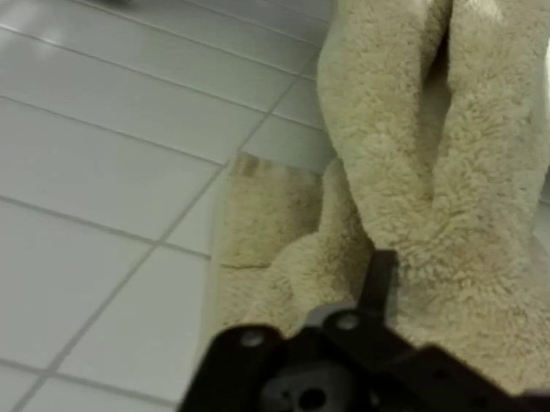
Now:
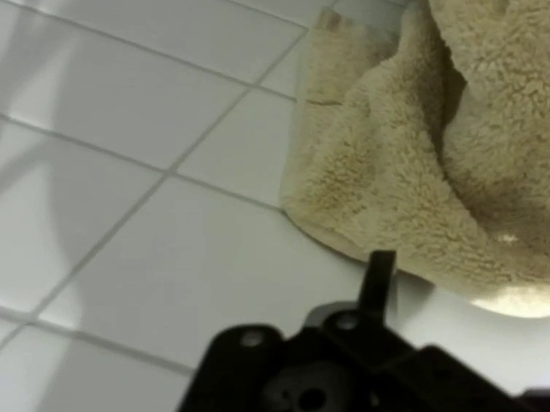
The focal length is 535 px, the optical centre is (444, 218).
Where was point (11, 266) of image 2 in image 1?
out of view
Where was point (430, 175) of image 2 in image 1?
hidden
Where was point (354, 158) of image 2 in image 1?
hidden
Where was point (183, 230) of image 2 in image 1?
out of view
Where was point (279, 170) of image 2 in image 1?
[186, 354]
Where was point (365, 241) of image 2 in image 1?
out of view
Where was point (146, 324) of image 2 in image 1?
out of view
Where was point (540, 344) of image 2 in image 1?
out of view
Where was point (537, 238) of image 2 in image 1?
out of view
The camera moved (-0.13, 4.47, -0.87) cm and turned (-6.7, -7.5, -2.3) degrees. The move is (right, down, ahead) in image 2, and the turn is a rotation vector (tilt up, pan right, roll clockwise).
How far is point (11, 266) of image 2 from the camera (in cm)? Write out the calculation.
Match in image 1: out of view, so can't triangulate
Depth by eye: about 17.1 cm
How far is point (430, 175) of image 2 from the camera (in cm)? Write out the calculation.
Match in image 1: hidden, so can't triangulate
Depth by eye: about 20.0 cm
